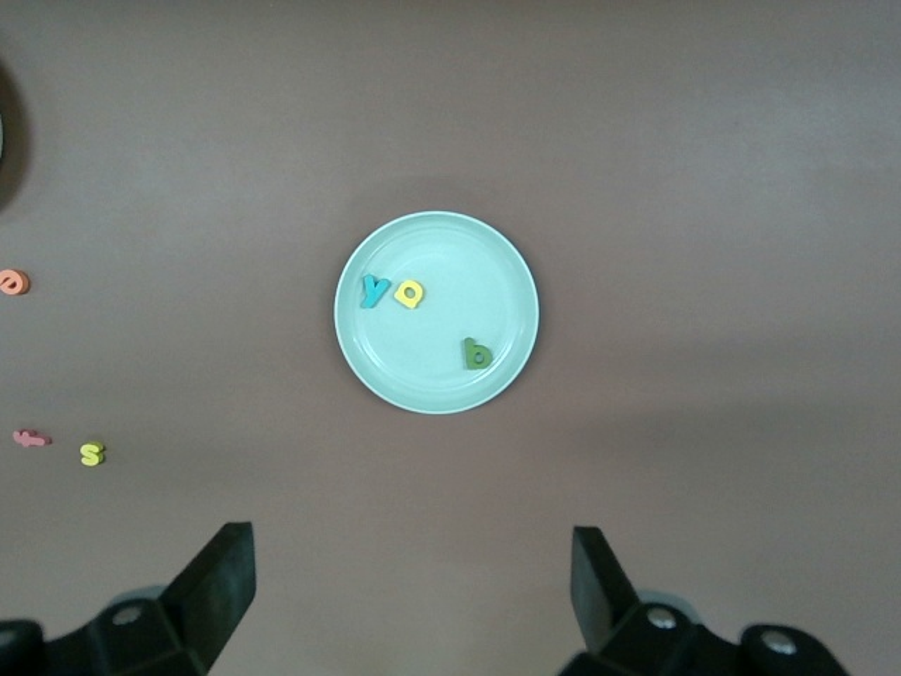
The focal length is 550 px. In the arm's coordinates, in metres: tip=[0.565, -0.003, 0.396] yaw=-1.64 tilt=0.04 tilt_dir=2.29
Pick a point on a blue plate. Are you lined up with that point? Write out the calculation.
Blue plate: at (439, 341)
Spot straight below the gripper: (451, 342)
Gap right in the picture ~ -0.011 m
Gap up in the picture ~ 0.000 m
Picture right, in the arm's axes = (cos(yaw), sin(yaw)) = (cos(-1.64), sin(-1.64)) = (-0.069, -0.998)
Picture up, in the arm's axes = (-sin(yaw), cos(yaw)) = (0.998, -0.069)
Move = gap right * picture right + gap up * picture up = -0.011 * (-0.069, -0.998) + 0.000 * (0.998, -0.069) = (0.001, 0.011) m
Goal = tip + move = (0.565, -0.003) + (0.001, 0.011) = (0.566, 0.008) m
Distance to move = sqrt(0.001**2 + 0.011**2) = 0.011 m
Lined up (within 0.02 m)? 0.011 < 0.02, so yes
